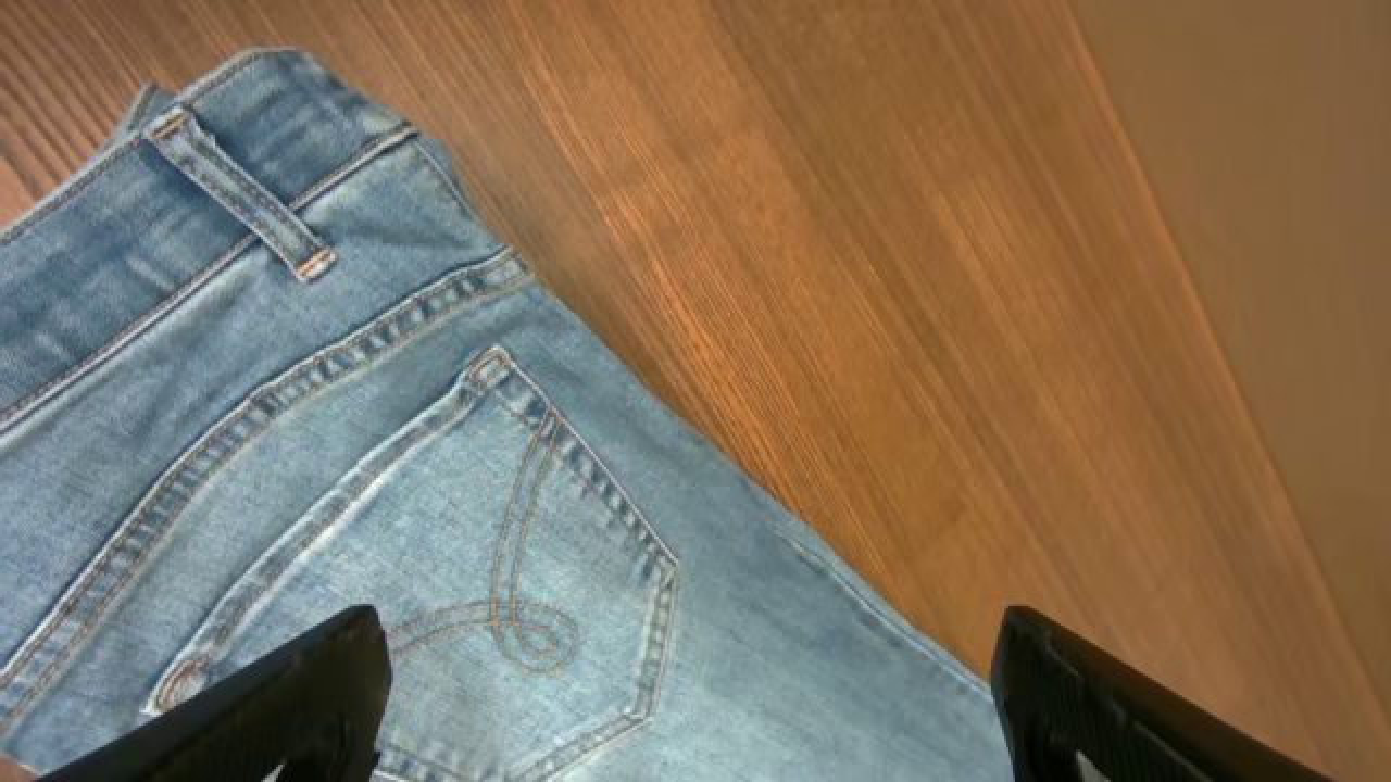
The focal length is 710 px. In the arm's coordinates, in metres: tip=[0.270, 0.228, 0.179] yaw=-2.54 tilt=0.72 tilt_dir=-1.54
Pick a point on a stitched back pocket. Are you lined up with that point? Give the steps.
Stitched back pocket: at (481, 533)
Where the gripper would land if it went straight down: (475, 537)
Offset right in the image ≈ 0.002 m
Offset up in the image ≈ 0.001 m
Image right, in the arm's axes = (cos(yaw), sin(yaw)) = (cos(-2.54), sin(-2.54)) = (-0.824, -0.566)
Image up, in the arm's axes = (-sin(yaw), cos(yaw)) = (0.566, -0.824)
Move = offset right × image right + offset up × image up = 0.002 × (-0.824, -0.566) + 0.001 × (0.566, -0.824) = (-0.001, -0.002) m
Target = tip + move = (0.270, 0.228) + (-0.001, -0.002) = (0.269, 0.226) m
Distance to move = √((-0.001)² + (-0.002)²) = 0.002 m
Lined up (within 0.02 m)? 0.002 < 0.02, so yes
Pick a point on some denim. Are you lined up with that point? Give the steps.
Denim: at (327, 426)
Where the gripper would land if it went straight down: (475, 537)
Offset right in the image ≈ -0.054 m
Offset up in the image ≈ 0.040 m
Image right, in the arm's axes = (cos(yaw), sin(yaw)) = (cos(-2.54), sin(-2.54)) = (-0.824, -0.566)
Image up, in the arm's axes = (-sin(yaw), cos(yaw)) = (0.566, -0.824)
Move = offset right × image right + offset up × image up = -0.054 × (-0.824, -0.566) + 0.040 × (0.566, -0.824) = (0.067, -0.002) m
Target = tip + move = (0.270, 0.228) + (0.067, -0.002) = (0.337, 0.226) m
Distance to move = √(0.067² + (-0.002)²) = 0.067 m
Lined up (within 0.02 m)? 0.067 ≥ 0.02, so no
